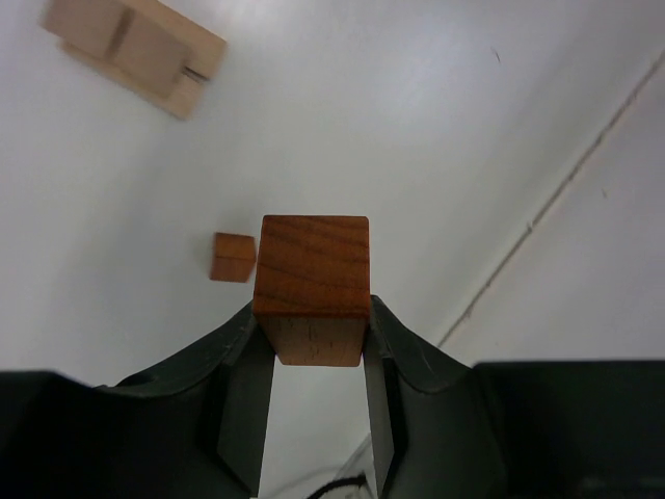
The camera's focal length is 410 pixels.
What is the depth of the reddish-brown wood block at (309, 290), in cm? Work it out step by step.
Physical span ~ 3.0 cm
Endpoints: (254, 290), (369, 291)
Span in the image = sqrt((369 - 254)**2 + (291 - 290)**2) = 115 px
Depth = focal length * physical span / span in the image = 410 * 3.0 / 115 = 10.7 cm
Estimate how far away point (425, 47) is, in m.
0.283
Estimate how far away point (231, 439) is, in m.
0.083
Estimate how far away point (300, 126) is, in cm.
28.7
